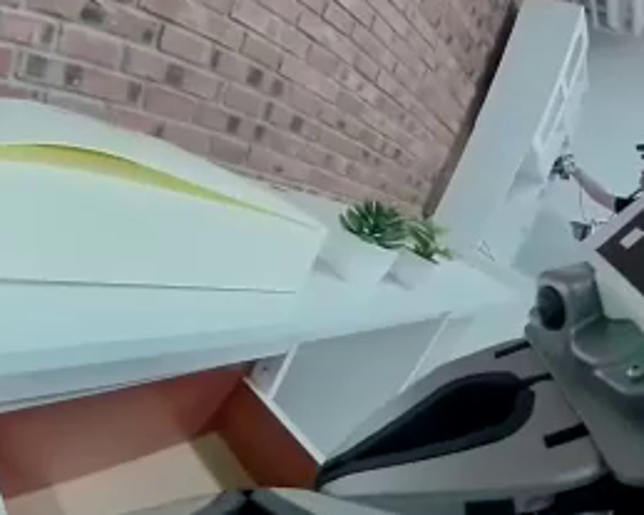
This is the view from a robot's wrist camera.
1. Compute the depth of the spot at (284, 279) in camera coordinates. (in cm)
Approximately 29.1 cm
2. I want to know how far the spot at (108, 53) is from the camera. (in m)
Approximately 0.589 m
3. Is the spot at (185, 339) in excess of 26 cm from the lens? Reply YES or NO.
NO
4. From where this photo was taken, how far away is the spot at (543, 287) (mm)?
Approximately 146 mm
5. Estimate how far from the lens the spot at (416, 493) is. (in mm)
Approximately 113 mm
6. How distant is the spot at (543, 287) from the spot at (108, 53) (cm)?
Approximately 75.5 cm
